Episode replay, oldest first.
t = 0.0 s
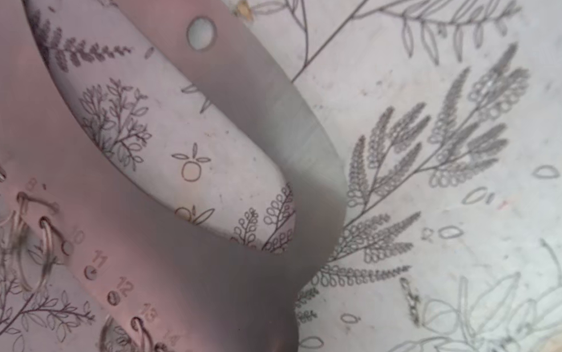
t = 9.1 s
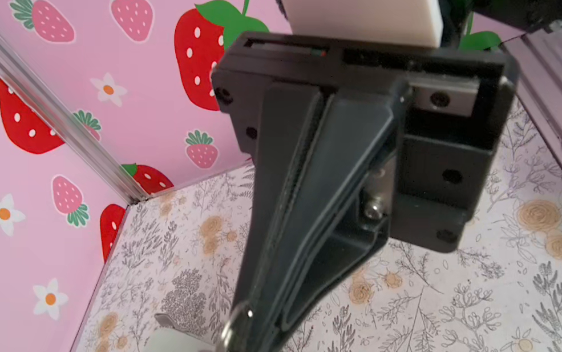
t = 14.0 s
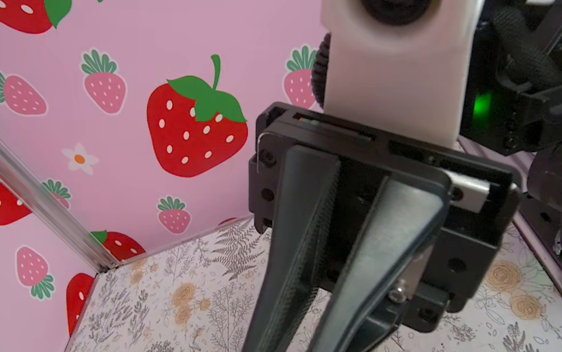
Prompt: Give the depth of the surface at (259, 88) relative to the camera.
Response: 621mm

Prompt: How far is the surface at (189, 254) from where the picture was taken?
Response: 685mm

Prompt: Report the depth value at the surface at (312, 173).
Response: 135mm

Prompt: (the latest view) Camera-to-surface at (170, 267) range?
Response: 684mm

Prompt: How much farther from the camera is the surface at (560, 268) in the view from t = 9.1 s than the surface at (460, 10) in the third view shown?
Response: 275mm

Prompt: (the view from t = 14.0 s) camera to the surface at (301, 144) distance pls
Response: 145mm

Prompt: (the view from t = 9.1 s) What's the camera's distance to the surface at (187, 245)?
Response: 633mm

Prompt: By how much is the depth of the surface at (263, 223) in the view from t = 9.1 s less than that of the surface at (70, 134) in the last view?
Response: 545mm

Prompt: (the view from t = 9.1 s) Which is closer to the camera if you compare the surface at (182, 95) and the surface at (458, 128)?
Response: The surface at (458, 128)

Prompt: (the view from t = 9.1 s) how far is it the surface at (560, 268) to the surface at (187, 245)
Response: 500mm

